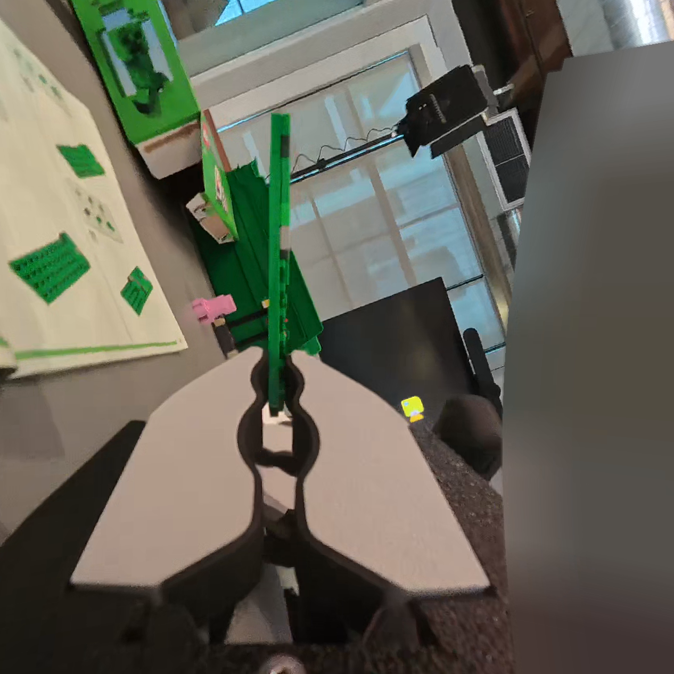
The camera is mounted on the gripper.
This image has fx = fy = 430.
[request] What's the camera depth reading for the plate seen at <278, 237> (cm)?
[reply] 13.6 centimetres
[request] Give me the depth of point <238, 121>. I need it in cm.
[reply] 426.7 centimetres
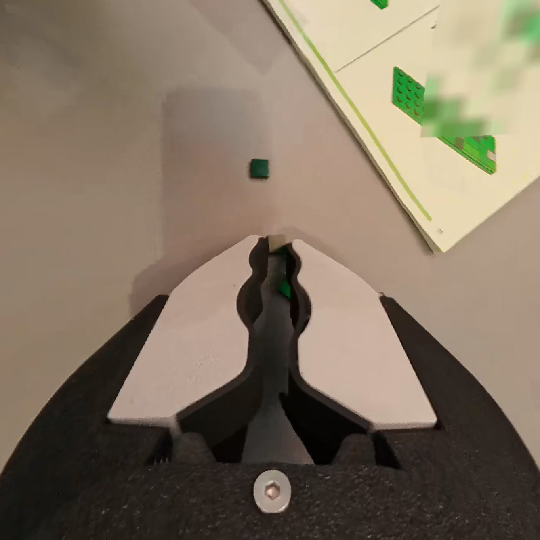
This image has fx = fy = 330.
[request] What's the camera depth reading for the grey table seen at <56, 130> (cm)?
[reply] 13.6 centimetres
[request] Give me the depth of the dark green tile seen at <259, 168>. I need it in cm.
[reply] 14.3 centimetres
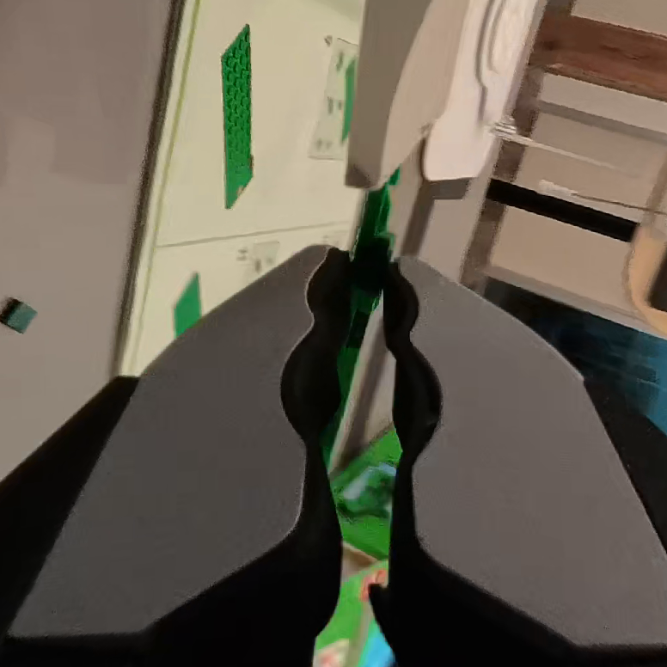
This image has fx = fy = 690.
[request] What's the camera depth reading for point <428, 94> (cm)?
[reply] 11.8 centimetres
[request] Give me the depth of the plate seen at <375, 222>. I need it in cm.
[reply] 13.0 centimetres
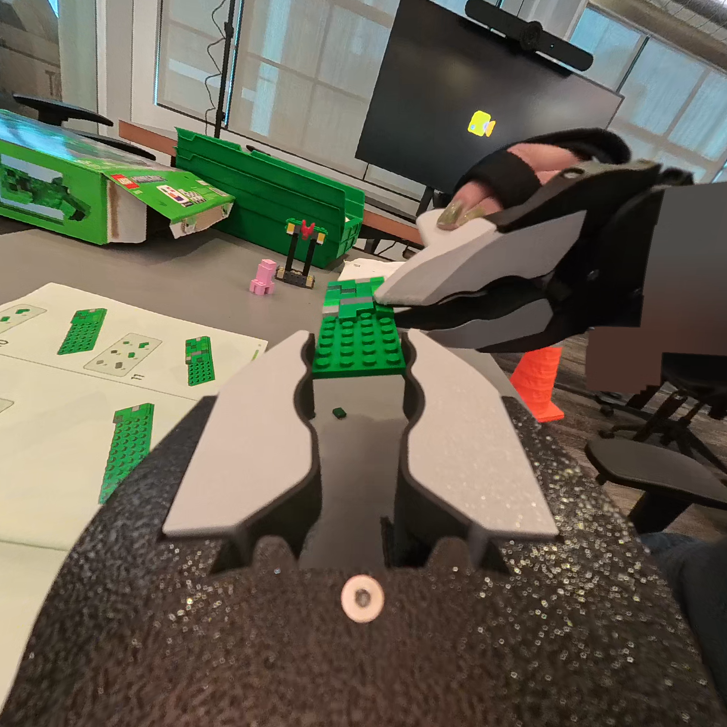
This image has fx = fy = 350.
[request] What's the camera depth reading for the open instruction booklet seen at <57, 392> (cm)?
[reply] 19.2 centimetres
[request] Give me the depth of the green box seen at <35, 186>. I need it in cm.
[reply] 34.1 centimetres
